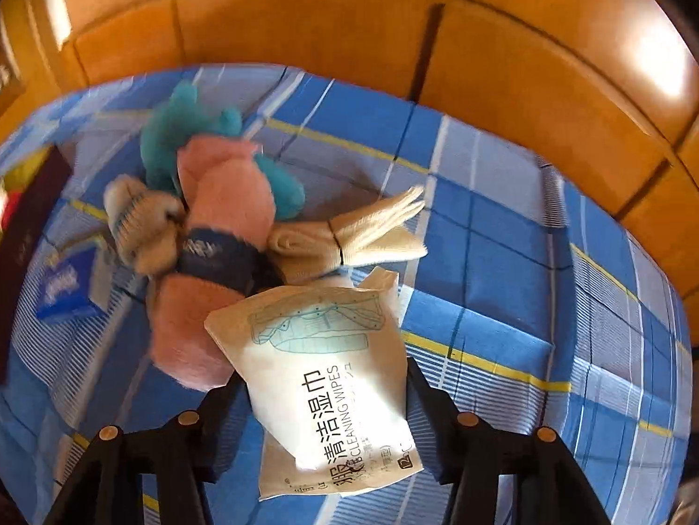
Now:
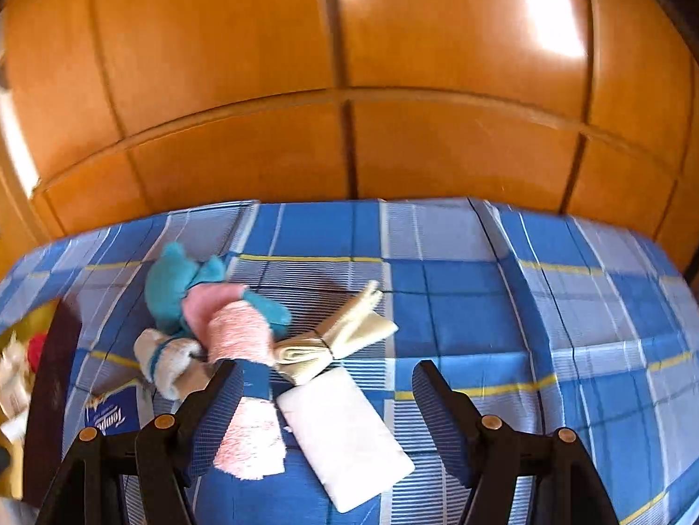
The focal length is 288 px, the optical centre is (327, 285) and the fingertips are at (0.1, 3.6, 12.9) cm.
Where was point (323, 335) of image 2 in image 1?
[337, 230]
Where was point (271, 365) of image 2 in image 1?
[260, 250]
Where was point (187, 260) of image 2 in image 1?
[199, 107]
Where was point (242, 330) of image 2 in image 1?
[236, 195]
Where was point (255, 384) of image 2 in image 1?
[232, 269]
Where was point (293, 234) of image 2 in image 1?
[335, 114]
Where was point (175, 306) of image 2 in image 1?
[170, 156]
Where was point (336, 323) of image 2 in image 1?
[357, 222]
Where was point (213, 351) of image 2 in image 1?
[194, 214]
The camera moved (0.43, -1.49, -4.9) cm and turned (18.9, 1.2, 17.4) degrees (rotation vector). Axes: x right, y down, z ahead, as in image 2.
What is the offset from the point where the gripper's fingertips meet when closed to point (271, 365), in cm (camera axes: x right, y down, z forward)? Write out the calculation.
In image 1: (260, 250)
Lens distortion: too large to triangulate
Depth by eye ≈ 19.6 cm
Right of the camera ≈ -4.0 cm
Down from the camera ≈ 5.7 cm
From the fingertips = (right, down, depth) - fingertips = (-4.0, 5.7, 19.6) - (0.1, 3.6, 12.9) = (-4.1, 2.1, 6.7) cm
Between the fingers? no
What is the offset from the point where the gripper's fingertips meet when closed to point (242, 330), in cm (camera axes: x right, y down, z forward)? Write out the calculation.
In image 1: (236, 195)
Lens distortion: too large to triangulate
Depth by eye ≈ 19.6 cm
Right of the camera ≈ -6.0 cm
Down from the camera ≈ 3.1 cm
From the fingertips = (right, down, depth) - fingertips = (-6.0, 3.1, 19.6) - (0.1, 3.6, 12.9) = (-6.1, -0.5, 6.7) cm
Between the fingers? no
